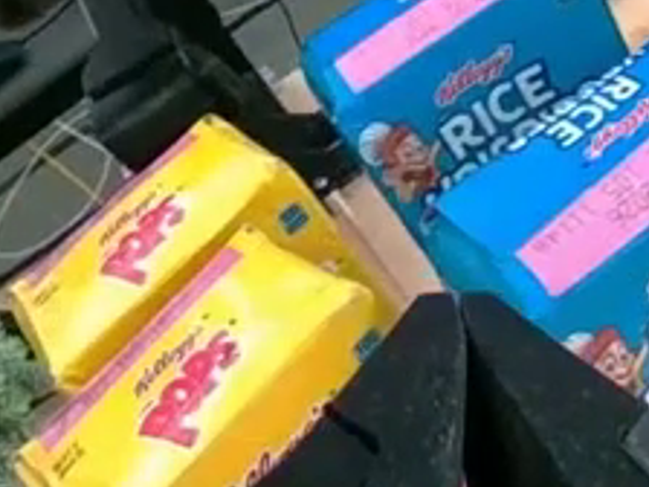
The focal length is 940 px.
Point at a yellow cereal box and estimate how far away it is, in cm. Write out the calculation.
Pixel: (221, 184)
Edge pixels: (9, 300), (311, 191)
Span in pixels = sqrt((311 - 9)^2 + (300 - 191)^2) = 321 px
Real span: about 7.8 cm
Depth = focal length * real span / span in pixels = 940 * 7.8 / 321 = 22.8 cm
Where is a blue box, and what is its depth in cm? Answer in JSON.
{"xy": [485, 36], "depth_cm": 22.6}
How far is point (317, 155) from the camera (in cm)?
66.2
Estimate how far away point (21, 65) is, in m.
0.960
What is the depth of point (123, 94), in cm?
55.9
